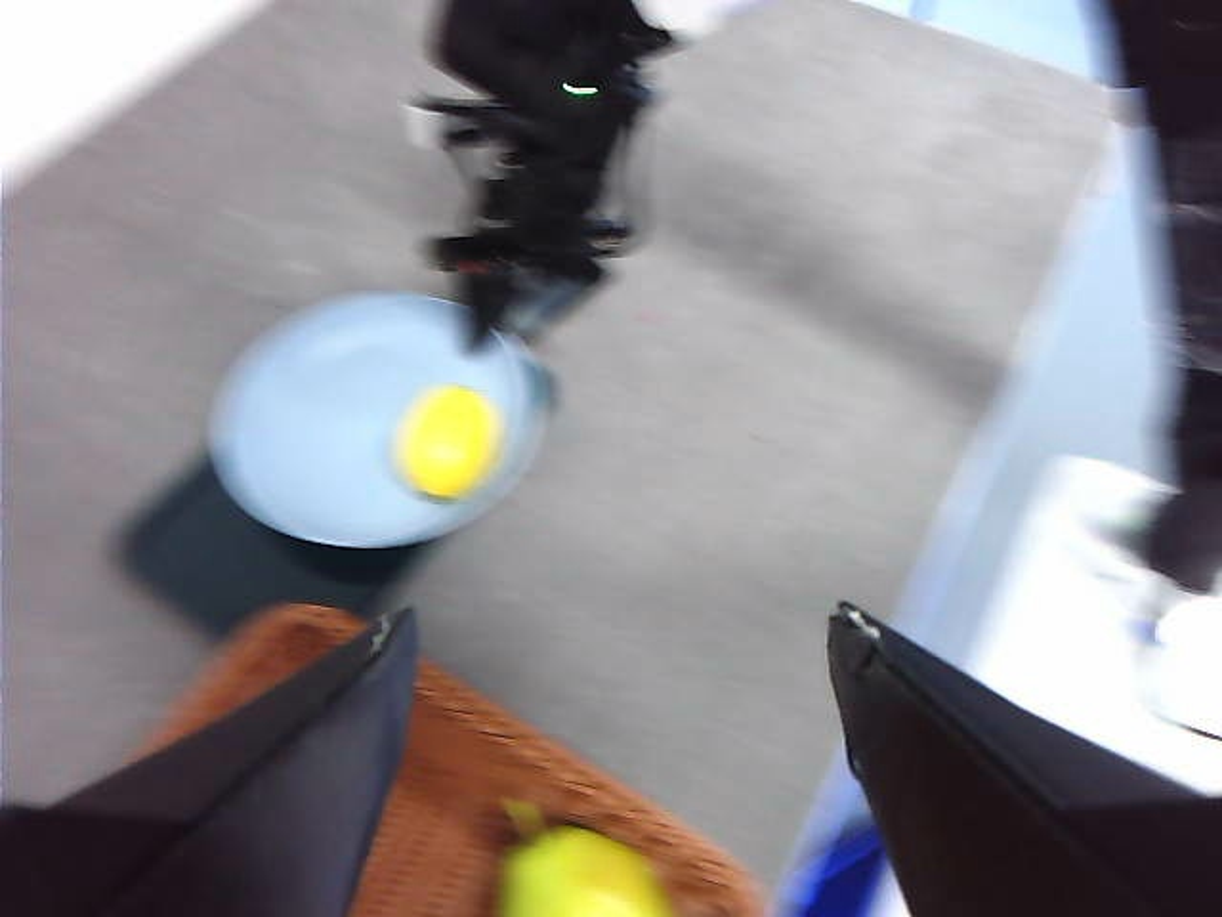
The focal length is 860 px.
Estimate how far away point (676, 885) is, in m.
0.414
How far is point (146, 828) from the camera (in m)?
0.069
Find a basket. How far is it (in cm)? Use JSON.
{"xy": [480, 805], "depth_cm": 46.0}
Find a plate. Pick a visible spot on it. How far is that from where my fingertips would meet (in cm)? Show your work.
Where the fingertips would meet: at (624, 634), depth ≈ 13.3 cm
Plate: at (327, 440), depth ≈ 59.2 cm
Forward = object depth - fingertip depth = 59.2 - 13.3 = 45.9 cm
Right of the fingertips ≈ -20.3 cm
Down from the fingertips ≈ -4.0 cm
Distance = √(forward² + right² + down²) = √(45.9² + (-20.3)² + (-4.0)²) = 50.3 cm
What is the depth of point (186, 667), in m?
0.512
